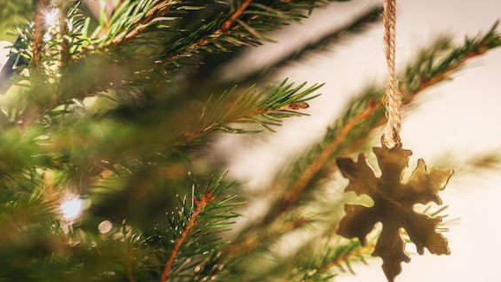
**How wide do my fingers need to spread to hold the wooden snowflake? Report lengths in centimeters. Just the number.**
5.7

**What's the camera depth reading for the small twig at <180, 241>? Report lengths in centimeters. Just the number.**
30.6

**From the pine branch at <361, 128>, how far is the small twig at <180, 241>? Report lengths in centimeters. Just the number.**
12.5

